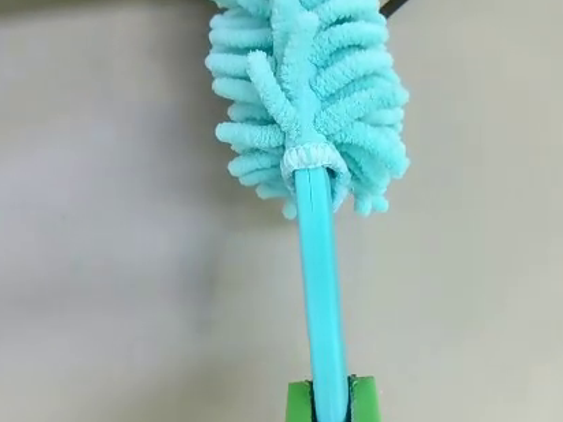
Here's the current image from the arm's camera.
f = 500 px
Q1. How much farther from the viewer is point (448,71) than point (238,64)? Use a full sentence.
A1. Point (448,71) is farther from the camera than point (238,64) by 0.161 m.

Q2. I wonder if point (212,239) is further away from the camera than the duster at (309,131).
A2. Yes.

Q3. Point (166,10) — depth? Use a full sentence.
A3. Relative to the camera, point (166,10) sits at a depth of 0.256 m.

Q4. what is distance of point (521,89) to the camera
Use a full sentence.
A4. Relative to the camera, point (521,89) sits at a depth of 0.332 m.

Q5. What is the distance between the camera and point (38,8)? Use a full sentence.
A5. Point (38,8) has a depth from the camera of 0.234 m.

